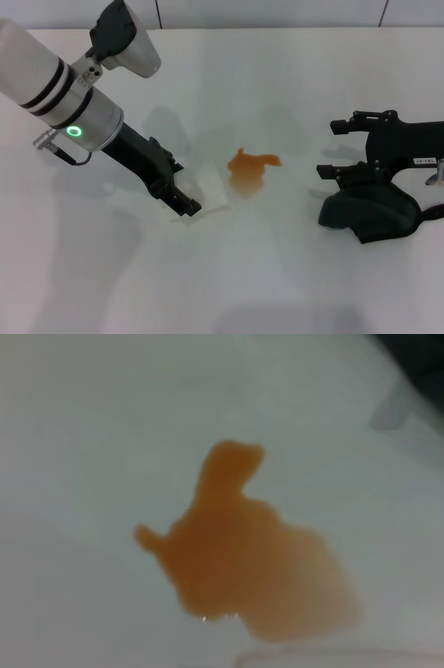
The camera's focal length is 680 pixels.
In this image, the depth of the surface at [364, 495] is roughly 279 mm.
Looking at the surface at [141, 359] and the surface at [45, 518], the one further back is the surface at [141, 359].
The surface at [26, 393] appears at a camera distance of 258 mm.
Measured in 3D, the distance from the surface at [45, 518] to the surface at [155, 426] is 59 mm.
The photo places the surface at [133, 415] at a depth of 267 mm.
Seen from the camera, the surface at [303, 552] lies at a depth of 258 mm.
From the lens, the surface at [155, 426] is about 267 mm away.
